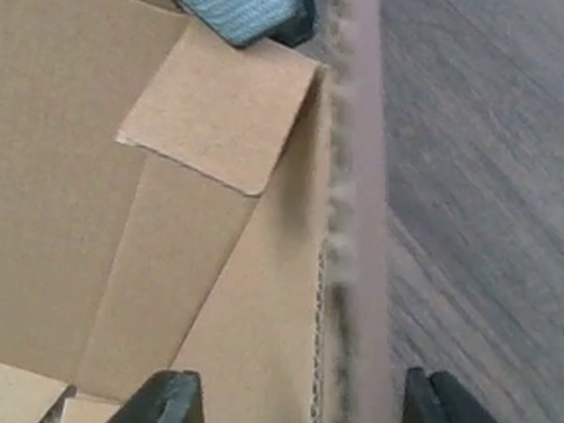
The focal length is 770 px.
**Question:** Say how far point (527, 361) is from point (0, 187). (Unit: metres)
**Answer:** 0.241

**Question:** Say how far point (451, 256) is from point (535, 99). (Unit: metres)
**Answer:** 0.130

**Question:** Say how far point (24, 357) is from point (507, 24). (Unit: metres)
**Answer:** 0.353

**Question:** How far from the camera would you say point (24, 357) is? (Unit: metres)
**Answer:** 0.272

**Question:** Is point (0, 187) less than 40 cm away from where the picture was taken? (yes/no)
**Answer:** Yes

